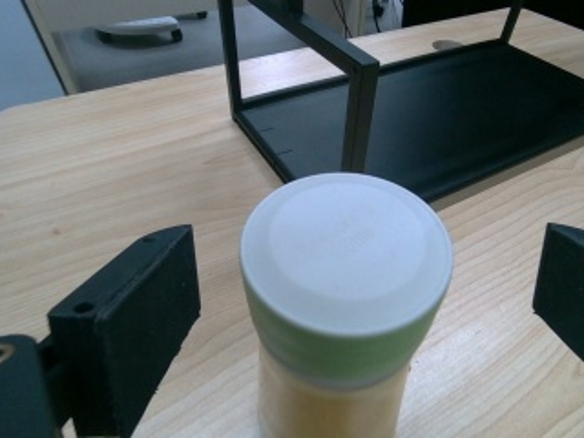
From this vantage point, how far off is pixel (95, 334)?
Roughly 0.063 m from the viewpoint.
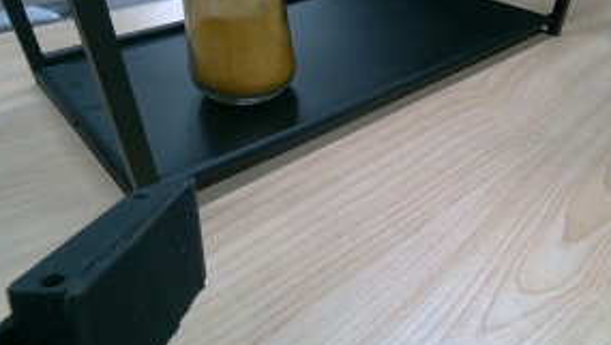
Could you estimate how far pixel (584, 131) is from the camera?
Looks like 0.297 m.
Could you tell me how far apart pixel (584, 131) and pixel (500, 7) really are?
Roughly 0.230 m in a straight line.
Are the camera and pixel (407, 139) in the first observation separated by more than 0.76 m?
no
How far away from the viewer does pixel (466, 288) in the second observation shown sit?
Roughly 0.202 m.
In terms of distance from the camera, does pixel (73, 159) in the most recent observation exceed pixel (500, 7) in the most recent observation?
no
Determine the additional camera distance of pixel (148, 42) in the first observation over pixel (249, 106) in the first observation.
Pixel (148, 42) in the first observation is farther by 1.684 m.
